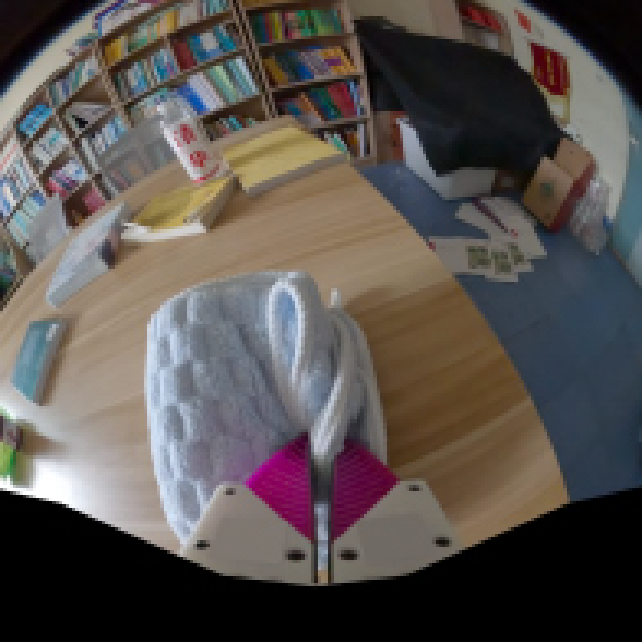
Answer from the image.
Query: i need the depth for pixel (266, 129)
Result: Estimated at 639 millimeters.
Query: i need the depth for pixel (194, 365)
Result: Estimated at 151 millimeters.
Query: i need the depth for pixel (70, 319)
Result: Estimated at 377 millimeters.
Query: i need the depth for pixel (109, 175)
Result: Estimated at 864 millimeters.
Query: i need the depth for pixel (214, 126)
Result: Estimated at 1353 millimeters.
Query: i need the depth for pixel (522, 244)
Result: Estimated at 1183 millimeters.
